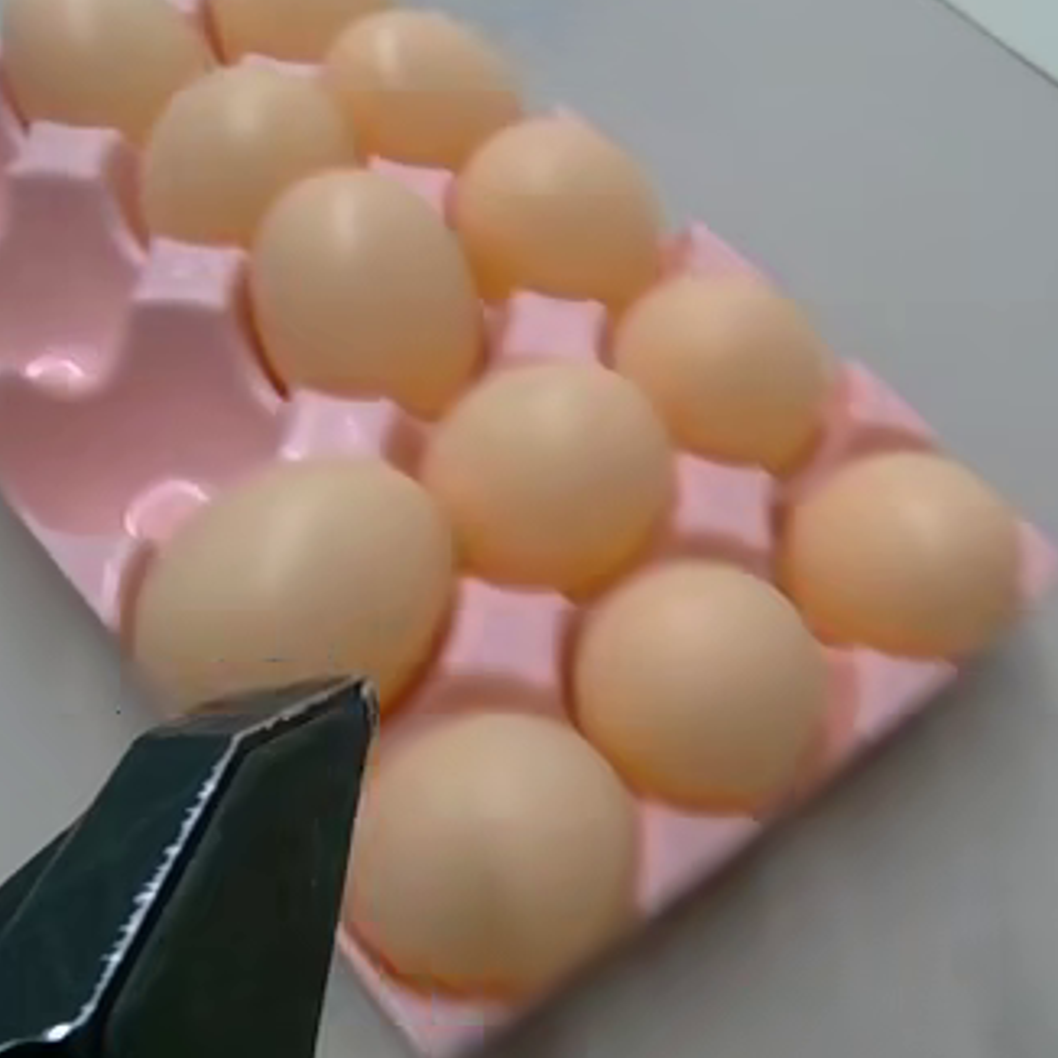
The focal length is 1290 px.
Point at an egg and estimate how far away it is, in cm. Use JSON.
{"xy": [501, 832], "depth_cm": 16.7}
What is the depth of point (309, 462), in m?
0.190
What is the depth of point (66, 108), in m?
0.255
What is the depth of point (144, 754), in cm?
7.3
